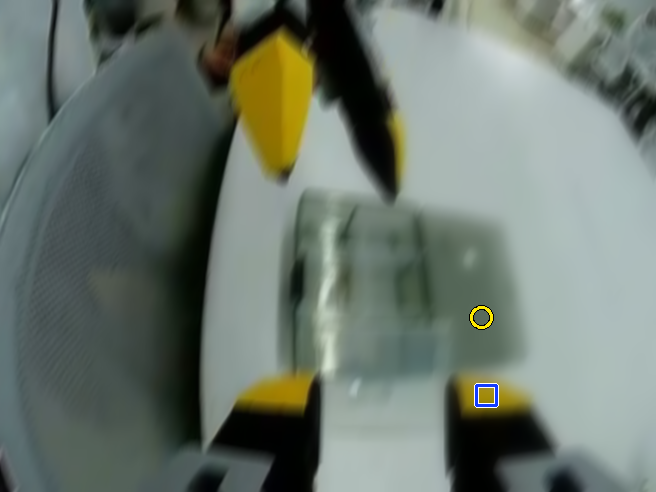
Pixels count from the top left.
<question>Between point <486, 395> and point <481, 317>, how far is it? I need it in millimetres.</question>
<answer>241 mm</answer>
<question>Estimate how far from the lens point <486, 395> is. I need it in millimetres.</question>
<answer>83 mm</answer>
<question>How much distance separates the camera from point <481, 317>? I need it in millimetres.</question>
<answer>297 mm</answer>
